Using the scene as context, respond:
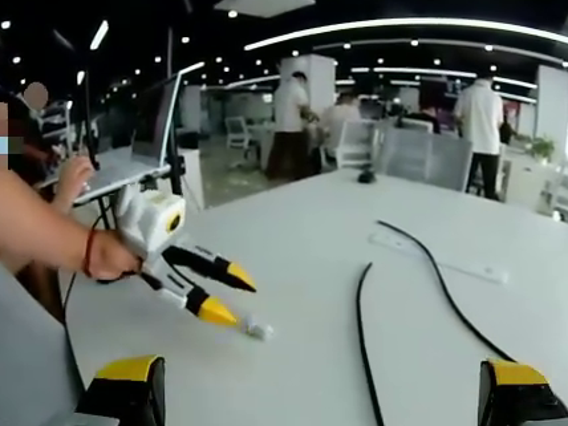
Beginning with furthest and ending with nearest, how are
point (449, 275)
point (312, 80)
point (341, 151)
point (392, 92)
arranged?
point (392, 92) → point (312, 80) → point (341, 151) → point (449, 275)

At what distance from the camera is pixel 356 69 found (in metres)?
5.180

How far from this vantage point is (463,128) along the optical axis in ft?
7.053

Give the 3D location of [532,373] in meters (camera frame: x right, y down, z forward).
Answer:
(0.088, 0.057, 0.059)

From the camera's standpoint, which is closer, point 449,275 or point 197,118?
point 449,275

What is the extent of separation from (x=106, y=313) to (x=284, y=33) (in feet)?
16.682

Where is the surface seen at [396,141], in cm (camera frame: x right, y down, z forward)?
(53.1, -35.1, 125.1)

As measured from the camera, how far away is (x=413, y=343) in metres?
0.304

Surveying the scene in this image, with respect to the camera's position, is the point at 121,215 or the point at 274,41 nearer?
the point at 121,215

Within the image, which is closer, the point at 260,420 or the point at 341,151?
the point at 260,420

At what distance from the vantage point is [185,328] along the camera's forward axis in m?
0.352

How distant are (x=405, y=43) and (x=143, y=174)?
5.587 m

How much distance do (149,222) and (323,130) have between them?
131.09 inches

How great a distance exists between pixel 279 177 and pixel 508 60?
5.236 metres

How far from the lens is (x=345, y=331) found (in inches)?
13.37

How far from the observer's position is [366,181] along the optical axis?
40.32 inches

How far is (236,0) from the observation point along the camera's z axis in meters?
2.588

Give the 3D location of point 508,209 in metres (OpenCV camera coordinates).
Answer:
(0.791, -0.026, 0.769)

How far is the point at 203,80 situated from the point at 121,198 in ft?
19.068

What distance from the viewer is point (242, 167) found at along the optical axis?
15.913 feet

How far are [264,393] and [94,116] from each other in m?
5.655

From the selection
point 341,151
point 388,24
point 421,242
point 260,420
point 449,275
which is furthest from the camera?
point 388,24

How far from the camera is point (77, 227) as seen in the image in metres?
0.290
